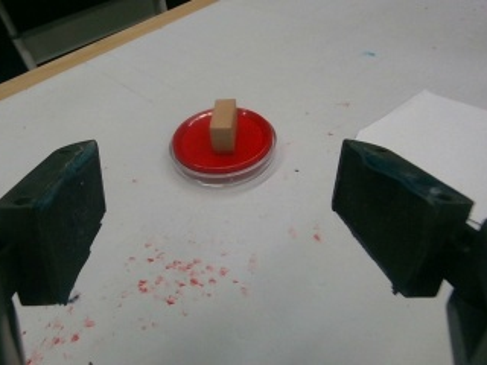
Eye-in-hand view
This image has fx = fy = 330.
Q: In terms of the image's left and right, which way does the paper at [458, 140] go to reach the small wooden block at [222, 125]?
[A] left
[B] right
A: A
Q: The round red ink dish at [215, 169] stays where it is. Does the paper at [458, 140] need to be moved left or right to reach it?
[A] right
[B] left
A: B
